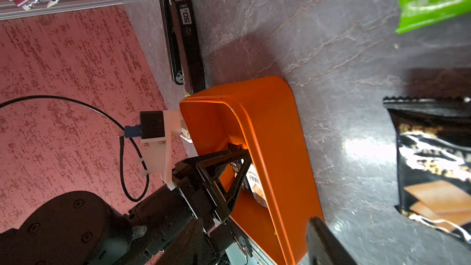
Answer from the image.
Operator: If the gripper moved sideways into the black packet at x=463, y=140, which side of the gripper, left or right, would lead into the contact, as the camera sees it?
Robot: right
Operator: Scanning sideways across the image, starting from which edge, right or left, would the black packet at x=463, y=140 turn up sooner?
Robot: right
